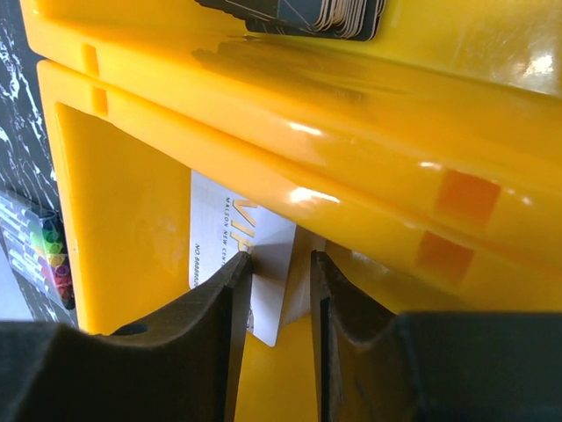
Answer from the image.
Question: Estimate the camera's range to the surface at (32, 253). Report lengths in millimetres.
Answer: 398

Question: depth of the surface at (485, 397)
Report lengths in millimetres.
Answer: 28

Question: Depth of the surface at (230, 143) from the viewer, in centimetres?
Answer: 7.1

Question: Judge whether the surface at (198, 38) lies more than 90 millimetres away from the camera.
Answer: yes

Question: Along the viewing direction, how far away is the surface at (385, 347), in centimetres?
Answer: 3.9

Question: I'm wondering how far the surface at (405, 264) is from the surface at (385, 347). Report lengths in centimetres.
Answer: 2.2

